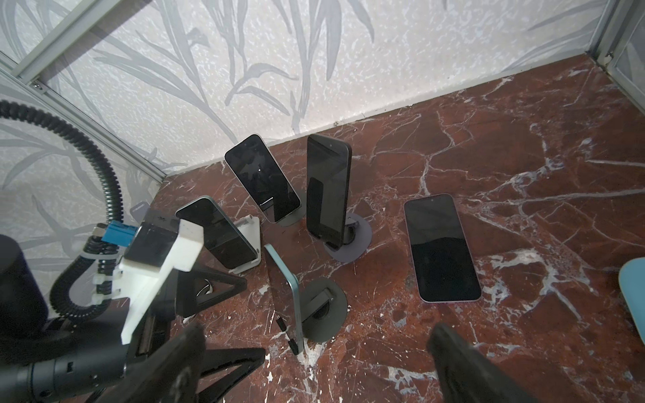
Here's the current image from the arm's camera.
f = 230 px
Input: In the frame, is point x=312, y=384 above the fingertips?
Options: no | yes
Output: no
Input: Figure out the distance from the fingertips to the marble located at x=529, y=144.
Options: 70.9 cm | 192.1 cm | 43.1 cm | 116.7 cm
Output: 43.1 cm
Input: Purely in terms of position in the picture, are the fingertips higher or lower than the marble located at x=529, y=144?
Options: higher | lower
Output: lower
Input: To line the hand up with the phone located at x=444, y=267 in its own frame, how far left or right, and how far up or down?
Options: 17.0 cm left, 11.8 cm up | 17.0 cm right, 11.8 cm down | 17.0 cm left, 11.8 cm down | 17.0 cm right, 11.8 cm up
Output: 17.0 cm right, 11.8 cm down
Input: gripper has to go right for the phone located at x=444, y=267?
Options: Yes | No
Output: Yes
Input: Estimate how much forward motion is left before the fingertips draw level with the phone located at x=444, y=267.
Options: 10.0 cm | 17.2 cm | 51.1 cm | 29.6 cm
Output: 17.2 cm
